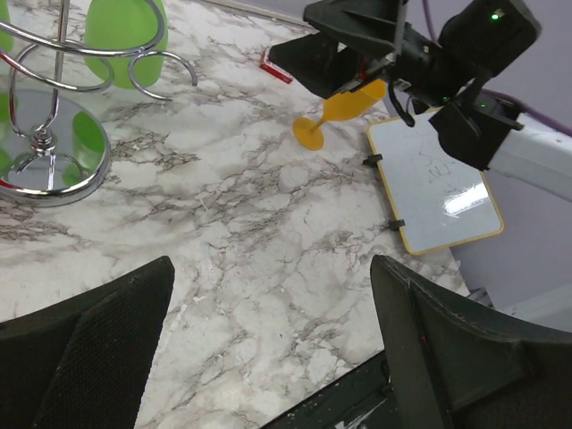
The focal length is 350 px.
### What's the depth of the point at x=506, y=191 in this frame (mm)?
Approx. 756 mm.

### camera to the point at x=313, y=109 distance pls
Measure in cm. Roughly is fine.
Approx. 72 cm.

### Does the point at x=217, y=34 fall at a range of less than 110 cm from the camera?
Yes.

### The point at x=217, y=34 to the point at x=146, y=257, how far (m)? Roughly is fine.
Approx. 0.45 m.

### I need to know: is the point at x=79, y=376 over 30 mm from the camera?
Yes.

